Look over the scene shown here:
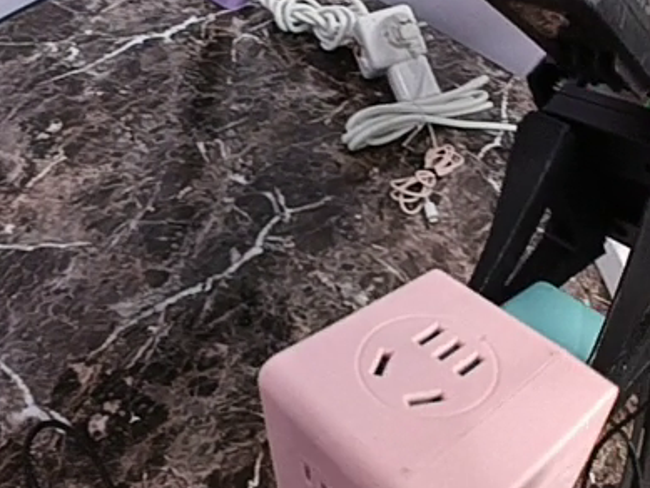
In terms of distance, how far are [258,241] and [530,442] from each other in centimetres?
33.3

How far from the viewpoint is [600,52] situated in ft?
0.38

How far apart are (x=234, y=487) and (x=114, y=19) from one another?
1.558ft

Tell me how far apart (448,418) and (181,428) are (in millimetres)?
253

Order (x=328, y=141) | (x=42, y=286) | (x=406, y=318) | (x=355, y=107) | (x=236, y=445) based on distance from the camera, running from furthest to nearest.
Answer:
(x=355, y=107), (x=328, y=141), (x=42, y=286), (x=236, y=445), (x=406, y=318)

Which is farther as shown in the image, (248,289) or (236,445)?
(248,289)

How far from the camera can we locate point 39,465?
28.5cm

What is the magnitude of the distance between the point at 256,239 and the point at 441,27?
50.5 cm

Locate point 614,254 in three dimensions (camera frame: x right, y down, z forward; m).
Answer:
(0.263, 0.011, 0.478)

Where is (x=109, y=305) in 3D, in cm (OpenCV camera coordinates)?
(-14.2, 4.0, 35.8)

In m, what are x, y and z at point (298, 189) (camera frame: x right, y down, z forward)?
(-0.022, -0.044, 0.462)

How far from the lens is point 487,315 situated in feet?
0.44

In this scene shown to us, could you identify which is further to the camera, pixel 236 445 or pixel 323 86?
pixel 323 86

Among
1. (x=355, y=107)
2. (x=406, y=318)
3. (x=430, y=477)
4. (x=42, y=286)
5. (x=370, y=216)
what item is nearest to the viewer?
(x=430, y=477)

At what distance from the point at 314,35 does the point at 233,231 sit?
29.2cm

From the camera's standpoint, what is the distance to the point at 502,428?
0.11 meters

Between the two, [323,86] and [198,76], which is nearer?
[198,76]

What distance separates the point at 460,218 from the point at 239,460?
0.926 ft

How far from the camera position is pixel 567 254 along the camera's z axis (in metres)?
0.20

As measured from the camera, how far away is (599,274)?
1.616ft

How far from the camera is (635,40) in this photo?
10.9cm

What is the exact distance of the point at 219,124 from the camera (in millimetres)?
486

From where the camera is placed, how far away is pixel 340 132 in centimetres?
51.8
